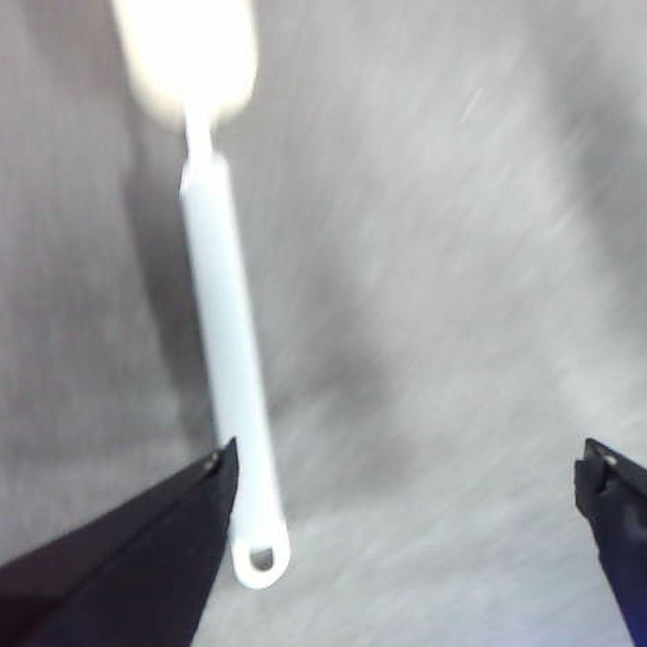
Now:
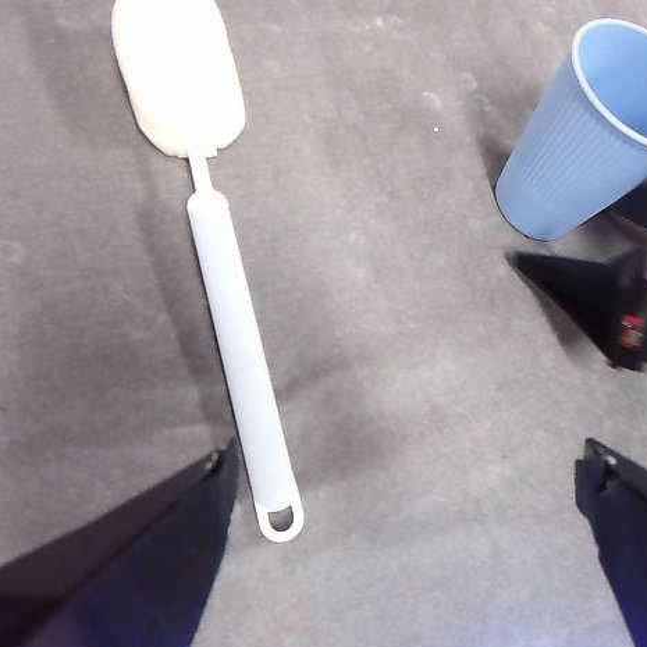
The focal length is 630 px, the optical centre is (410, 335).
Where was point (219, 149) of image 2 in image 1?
[222, 108]
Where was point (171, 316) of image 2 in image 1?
[153, 312]
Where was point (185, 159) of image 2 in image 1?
[182, 123]
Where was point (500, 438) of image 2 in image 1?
[510, 473]
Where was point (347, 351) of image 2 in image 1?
[349, 363]
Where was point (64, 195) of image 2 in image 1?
[38, 159]
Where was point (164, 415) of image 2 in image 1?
[136, 429]
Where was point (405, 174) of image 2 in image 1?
[433, 157]
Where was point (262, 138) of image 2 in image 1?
[273, 103]
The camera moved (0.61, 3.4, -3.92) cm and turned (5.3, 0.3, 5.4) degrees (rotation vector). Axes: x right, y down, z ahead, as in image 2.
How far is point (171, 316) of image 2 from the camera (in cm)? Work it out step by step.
Same point in image 1: (153, 312)
Lens distortion: small
With the camera's turn undone = (153, 312) rotated by (-5.3, -0.3, -5.4) degrees = (150, 395)
Parallax in y = 395 - 316 = 79 px
Pixels from centre = 395 - 335 = 60 px
Depth = (focal length * move down - pixels from centre * move ahead) / parallax = (630 * 3.4 - 60 * (-3.92)) / 79 = (2142 - (-235.2)) / 79 = 2377.2 / 79 = 30.1 cm
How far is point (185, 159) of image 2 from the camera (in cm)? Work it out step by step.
Same point in image 1: (182, 123)
Lens distortion: small
With the camera's turn undone = (182, 123) rotated by (-5.3, -0.3, -5.4) degrees = (168, 207)
Parallax in y = 207 - 159 = 48 px
Pixels from centre = 207 - 335 = -128 px
Depth = (focal length * move down - pixels from centre * move ahead) / parallax = (630 * 3.4 - (-128) * (-3.92)) / 48 = (2142 - 501.76) / 48 = 1640.24 / 48 = 34.2 cm
